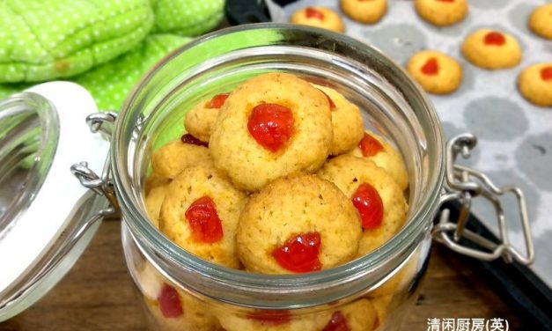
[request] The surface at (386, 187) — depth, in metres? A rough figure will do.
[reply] roughly 0.32 metres
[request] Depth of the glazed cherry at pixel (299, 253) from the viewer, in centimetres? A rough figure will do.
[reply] roughly 29 centimetres
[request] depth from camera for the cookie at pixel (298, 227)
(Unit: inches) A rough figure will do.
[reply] roughly 12 inches
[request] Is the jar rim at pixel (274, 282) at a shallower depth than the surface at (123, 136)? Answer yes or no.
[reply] yes
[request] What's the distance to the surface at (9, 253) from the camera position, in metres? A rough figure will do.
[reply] roughly 0.33 metres
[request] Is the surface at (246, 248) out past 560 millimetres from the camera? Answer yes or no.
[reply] no
